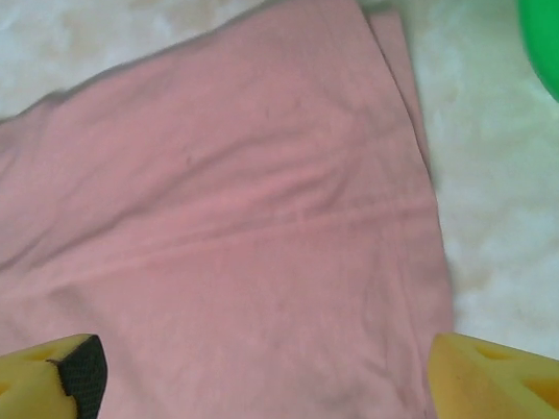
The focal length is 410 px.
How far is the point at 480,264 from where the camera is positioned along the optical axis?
0.230 meters

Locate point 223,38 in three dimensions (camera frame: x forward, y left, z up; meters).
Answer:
(0.256, 0.035, 0.109)

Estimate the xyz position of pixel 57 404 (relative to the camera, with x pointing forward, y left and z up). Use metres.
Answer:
(0.074, 0.041, -0.036)

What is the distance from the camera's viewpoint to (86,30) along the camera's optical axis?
0.281 meters

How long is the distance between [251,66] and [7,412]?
8.97 inches

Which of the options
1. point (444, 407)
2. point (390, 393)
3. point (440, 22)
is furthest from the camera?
point (390, 393)

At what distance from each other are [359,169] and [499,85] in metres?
0.085

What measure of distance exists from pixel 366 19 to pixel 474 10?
2.21 inches

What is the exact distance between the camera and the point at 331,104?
0.795ft

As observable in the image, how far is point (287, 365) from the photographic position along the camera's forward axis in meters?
0.262

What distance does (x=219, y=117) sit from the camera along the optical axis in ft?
0.856

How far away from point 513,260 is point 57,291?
0.306m

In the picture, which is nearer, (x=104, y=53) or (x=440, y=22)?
(x=440, y=22)

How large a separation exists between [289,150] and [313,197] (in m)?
0.032

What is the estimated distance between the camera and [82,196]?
0.961ft

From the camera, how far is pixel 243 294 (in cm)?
26.6

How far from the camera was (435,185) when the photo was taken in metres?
0.232

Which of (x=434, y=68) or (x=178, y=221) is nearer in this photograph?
(x=434, y=68)

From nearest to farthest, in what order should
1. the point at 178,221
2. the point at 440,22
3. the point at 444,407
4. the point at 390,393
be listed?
1. the point at 444,407
2. the point at 440,22
3. the point at 390,393
4. the point at 178,221

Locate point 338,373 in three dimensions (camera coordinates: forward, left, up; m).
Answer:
(0.254, -0.036, -0.101)

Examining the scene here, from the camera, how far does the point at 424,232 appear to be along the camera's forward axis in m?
0.235

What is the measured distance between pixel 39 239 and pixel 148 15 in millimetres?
185
